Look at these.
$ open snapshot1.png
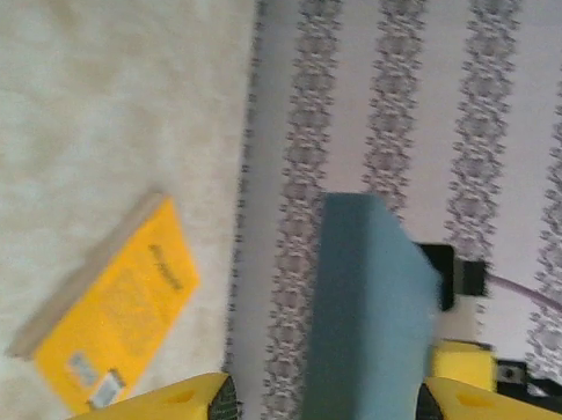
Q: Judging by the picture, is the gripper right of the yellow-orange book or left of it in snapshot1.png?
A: right
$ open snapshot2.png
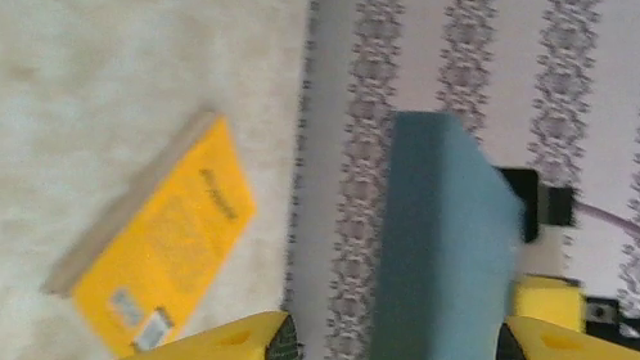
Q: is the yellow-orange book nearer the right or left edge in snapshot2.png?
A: left
